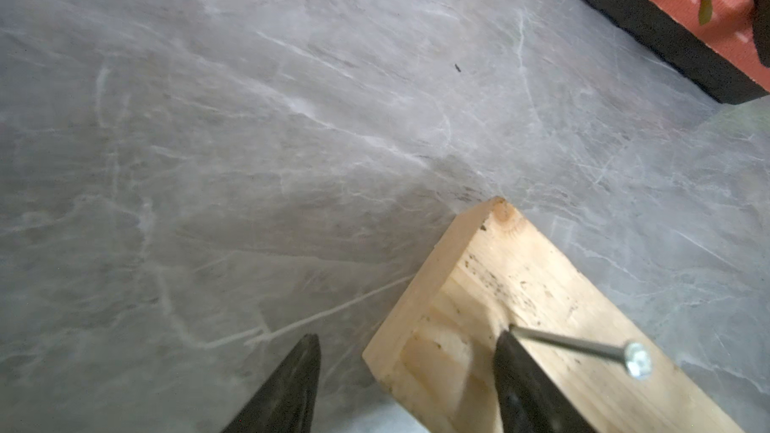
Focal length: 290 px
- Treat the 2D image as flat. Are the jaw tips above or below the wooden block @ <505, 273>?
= below
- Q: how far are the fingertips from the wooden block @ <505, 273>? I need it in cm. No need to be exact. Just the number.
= 4
